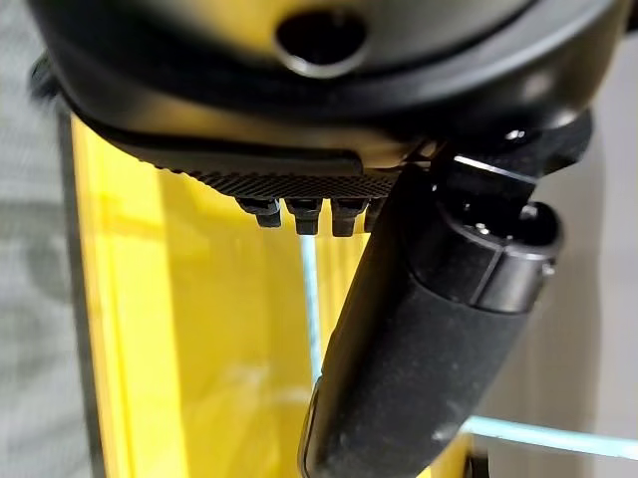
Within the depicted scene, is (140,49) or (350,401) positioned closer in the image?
(140,49)

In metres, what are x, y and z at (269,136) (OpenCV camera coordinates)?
(-0.012, -0.021, 0.055)

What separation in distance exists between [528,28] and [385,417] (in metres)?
0.078

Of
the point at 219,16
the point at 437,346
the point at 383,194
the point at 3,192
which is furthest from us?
the point at 3,192

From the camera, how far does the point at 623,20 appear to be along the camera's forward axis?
42 mm

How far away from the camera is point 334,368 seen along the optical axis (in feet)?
0.258

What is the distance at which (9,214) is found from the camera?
0.455m

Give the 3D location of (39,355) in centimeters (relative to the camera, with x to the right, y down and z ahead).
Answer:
(-47.3, 16.8, 48.1)

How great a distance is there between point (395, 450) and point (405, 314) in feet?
0.139

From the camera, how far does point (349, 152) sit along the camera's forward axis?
5.9 cm

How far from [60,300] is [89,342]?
89 millimetres

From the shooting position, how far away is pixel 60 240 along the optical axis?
50.9 centimetres

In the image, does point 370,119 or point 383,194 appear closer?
point 370,119

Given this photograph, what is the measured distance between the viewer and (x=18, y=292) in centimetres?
46.2

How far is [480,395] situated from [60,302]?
0.662 m

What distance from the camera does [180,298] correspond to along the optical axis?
0.481 m

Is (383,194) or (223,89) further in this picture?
(383,194)

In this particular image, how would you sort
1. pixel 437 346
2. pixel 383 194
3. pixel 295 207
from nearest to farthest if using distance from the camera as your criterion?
pixel 437 346
pixel 383 194
pixel 295 207

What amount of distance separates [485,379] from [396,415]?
0.023 meters

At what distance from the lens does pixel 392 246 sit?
2.41 inches

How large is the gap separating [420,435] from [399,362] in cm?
2.3

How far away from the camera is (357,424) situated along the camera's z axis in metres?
0.076

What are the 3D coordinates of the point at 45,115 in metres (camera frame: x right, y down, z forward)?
(-0.476, -0.225, 0.494)
